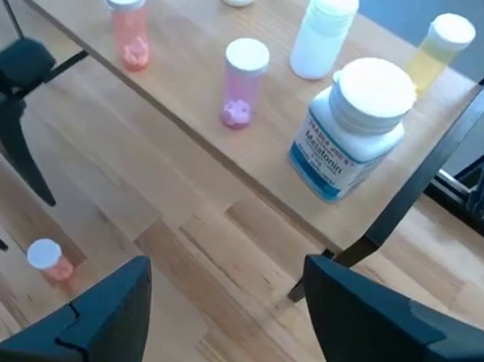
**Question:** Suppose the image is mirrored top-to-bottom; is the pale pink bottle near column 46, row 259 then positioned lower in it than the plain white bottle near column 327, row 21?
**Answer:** No.

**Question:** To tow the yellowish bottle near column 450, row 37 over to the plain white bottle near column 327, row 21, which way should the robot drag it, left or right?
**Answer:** Left.

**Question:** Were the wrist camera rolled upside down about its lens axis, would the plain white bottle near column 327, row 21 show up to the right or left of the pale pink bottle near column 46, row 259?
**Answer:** Left.

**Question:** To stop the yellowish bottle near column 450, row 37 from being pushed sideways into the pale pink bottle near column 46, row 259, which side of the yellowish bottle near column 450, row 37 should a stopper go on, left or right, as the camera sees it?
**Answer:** Left.

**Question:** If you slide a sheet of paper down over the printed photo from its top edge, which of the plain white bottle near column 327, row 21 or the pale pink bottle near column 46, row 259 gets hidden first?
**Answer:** The plain white bottle.

